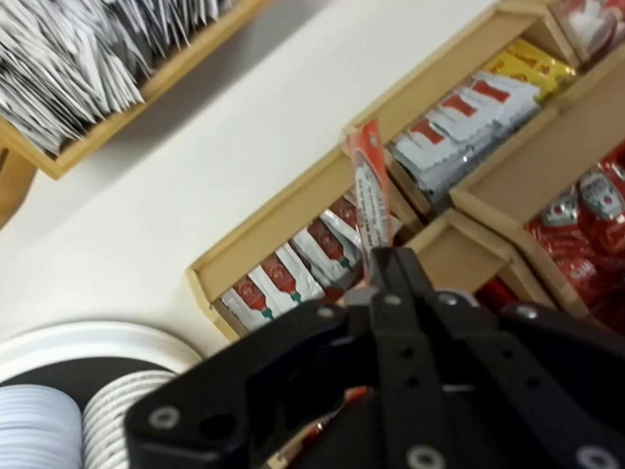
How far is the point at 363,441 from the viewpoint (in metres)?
0.08

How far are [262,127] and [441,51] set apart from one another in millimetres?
149

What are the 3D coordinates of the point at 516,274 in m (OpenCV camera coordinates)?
(0.103, 0.020, 0.243)

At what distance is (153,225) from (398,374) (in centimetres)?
28.5

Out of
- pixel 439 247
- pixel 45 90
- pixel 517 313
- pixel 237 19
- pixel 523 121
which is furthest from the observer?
pixel 523 121

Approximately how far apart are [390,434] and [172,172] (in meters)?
0.29

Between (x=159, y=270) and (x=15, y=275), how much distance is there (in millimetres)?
94

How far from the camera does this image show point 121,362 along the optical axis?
0.36 metres

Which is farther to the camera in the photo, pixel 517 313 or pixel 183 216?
pixel 183 216

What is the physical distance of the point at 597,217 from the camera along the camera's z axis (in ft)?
0.88

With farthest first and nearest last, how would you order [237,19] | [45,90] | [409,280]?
[237,19] → [45,90] → [409,280]

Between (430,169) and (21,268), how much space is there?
283 millimetres

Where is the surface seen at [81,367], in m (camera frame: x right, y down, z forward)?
(-0.168, 0.097, 0.344)

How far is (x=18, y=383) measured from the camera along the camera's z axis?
1.077ft

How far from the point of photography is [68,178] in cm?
30.3

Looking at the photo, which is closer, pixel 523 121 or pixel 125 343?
pixel 523 121

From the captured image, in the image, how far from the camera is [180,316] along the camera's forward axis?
38.6 centimetres

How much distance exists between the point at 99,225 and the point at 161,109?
9.1 cm

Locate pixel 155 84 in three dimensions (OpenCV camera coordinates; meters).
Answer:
(-0.079, -0.076, 0.239)

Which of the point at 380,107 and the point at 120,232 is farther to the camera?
the point at 380,107

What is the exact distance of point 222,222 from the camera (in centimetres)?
36.5

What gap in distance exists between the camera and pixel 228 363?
10.2cm

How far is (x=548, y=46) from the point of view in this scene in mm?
350
